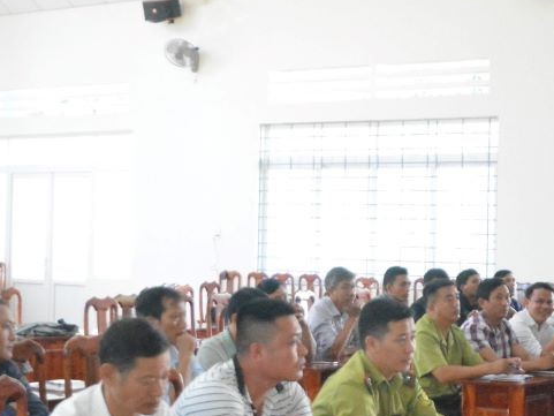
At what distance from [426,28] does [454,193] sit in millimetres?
1528

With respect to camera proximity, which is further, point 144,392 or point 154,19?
point 154,19

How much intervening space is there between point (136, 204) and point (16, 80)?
217cm

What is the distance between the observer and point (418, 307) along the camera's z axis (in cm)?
763

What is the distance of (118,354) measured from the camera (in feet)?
8.32

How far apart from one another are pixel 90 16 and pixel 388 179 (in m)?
3.90

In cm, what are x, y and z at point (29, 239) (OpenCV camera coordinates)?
(-277, 35, 1352)

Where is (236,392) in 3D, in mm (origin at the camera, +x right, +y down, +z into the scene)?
(-101, 461, 3020)

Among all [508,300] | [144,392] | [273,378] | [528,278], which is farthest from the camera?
[528,278]

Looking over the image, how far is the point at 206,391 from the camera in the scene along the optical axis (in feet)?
9.83

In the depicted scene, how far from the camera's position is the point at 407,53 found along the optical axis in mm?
11368

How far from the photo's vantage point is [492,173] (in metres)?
11.1

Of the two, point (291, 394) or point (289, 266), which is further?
point (289, 266)

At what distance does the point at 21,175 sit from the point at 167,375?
37.4 ft

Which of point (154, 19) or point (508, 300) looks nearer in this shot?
point (508, 300)

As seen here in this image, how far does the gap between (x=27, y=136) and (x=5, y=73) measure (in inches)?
29.9

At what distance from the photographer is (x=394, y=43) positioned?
37.5ft

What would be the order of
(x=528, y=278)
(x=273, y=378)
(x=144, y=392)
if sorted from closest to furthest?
(x=144, y=392), (x=273, y=378), (x=528, y=278)

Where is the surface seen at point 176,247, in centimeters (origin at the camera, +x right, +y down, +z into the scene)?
(-103, 40, 1249)

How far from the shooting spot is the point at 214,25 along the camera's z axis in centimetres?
1240

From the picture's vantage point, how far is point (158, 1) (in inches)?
490

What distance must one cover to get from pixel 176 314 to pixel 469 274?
397 centimetres

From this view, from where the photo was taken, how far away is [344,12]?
460 inches
